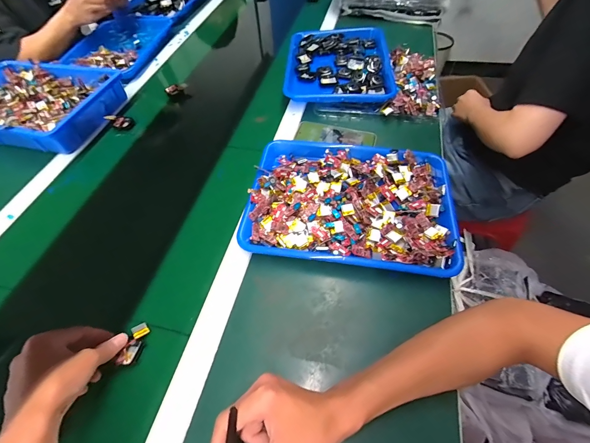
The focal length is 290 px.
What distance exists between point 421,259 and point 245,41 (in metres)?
1.489

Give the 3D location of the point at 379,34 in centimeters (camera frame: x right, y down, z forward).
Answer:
(21.6, -47.8, 74.1)

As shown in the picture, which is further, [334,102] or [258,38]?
[258,38]

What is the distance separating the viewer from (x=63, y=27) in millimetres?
804

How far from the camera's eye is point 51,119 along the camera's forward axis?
60.9cm

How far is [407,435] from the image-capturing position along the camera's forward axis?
13.82 inches

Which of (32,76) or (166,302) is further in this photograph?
(32,76)

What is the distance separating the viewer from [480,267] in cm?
71.1

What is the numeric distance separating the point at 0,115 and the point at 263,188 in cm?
63.8

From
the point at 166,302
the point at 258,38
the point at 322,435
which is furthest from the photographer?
the point at 258,38

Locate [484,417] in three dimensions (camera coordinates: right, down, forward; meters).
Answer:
(0.383, 0.395, 0.585)

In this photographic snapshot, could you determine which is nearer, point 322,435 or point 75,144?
point 322,435

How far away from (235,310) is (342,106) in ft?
1.605

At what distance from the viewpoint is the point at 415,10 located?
2.956ft

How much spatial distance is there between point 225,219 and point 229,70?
4.648 ft

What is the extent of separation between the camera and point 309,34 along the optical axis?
0.791m

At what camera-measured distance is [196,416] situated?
33.7 centimetres

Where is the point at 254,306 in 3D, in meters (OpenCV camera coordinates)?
(-0.057, 0.120, 0.410)

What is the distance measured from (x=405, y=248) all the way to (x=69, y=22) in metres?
1.044

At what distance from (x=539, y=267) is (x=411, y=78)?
1040mm

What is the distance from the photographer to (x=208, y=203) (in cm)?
52.5

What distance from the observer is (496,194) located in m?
0.701

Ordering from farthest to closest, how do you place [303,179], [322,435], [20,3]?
1. [20,3]
2. [303,179]
3. [322,435]
